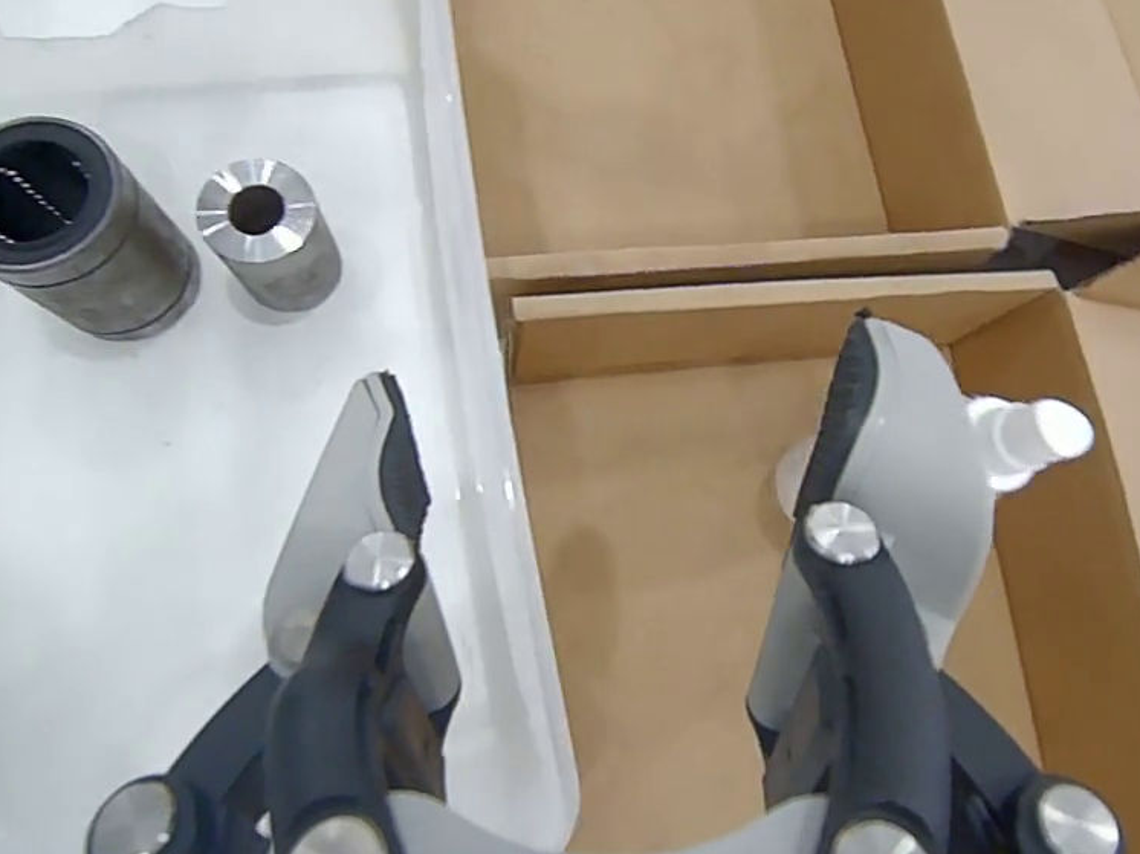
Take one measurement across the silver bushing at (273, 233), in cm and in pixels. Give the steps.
Actual size ~ 3.5 cm
Endpoints: (223, 263), (318, 207)
Size in pixels = sqrt((318 - 223)**2 + (263 - 207)**2) = 110 px
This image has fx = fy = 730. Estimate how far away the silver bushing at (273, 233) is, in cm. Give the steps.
Distance = focal length * actual size / size in pixels = 730 * 3.5 / 110 = 23.2 cm
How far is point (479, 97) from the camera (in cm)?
32.0
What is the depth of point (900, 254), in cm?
26.6
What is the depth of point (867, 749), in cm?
6.7
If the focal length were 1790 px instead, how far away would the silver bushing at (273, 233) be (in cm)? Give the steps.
Distance = focal length * actual size / size in pixels = 1790 * 3.5 / 110 = 57.0 cm
